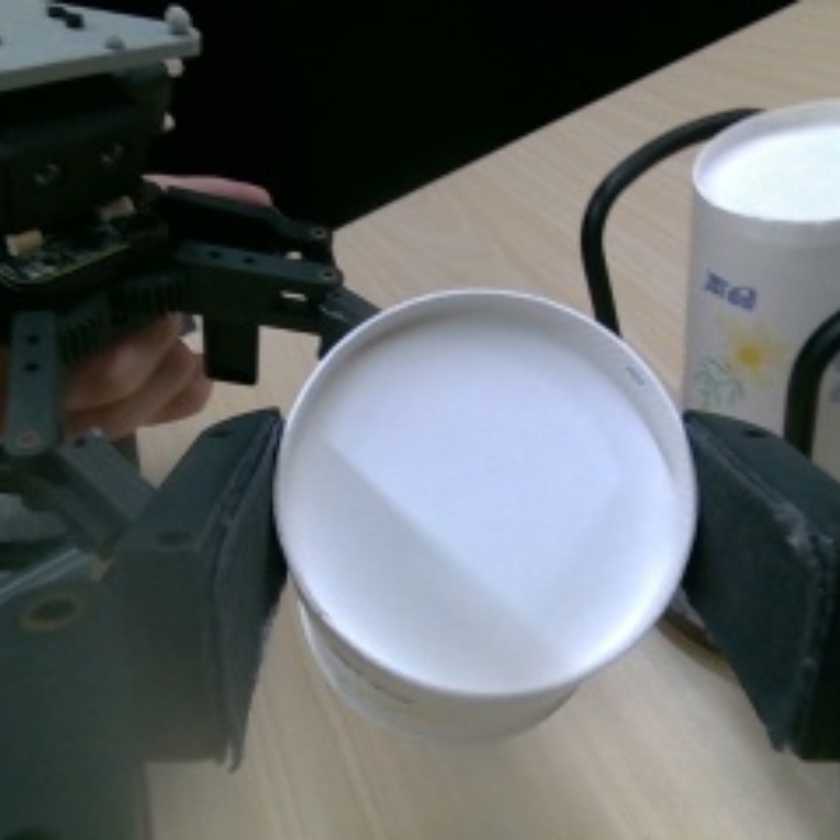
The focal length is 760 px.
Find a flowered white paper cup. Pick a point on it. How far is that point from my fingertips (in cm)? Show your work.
Where the fingertips would meet: pixel (475, 463), depth ≈ 11.2 cm
Flowered white paper cup: pixel (481, 488), depth ≈ 9.0 cm
Ahead = object depth - fingertip depth = 9.0 - 11.2 = -2.2 cm
Right of the fingertips ≈ -0.1 cm
Down from the fingertips ≈ 0.2 cm
Straight-line distance = √(ahead² + right² + down²) = √((-2.2)² + (-0.1)² + 0.2²) = 2.2 cm
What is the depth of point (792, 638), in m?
0.075
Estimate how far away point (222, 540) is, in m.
0.073
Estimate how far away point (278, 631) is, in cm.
29.2
